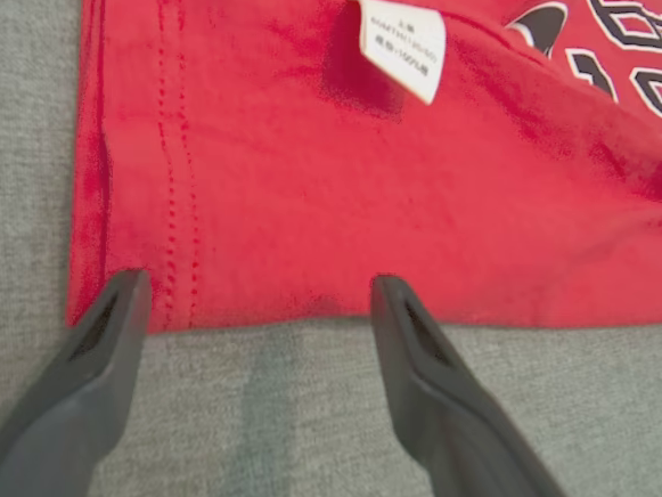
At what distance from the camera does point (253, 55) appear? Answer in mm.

134 mm

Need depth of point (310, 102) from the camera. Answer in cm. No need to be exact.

14 cm

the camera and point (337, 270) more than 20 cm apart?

no

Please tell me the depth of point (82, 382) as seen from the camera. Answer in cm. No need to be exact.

7 cm

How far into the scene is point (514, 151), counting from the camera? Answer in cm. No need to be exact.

18 cm

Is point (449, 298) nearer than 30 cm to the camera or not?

yes

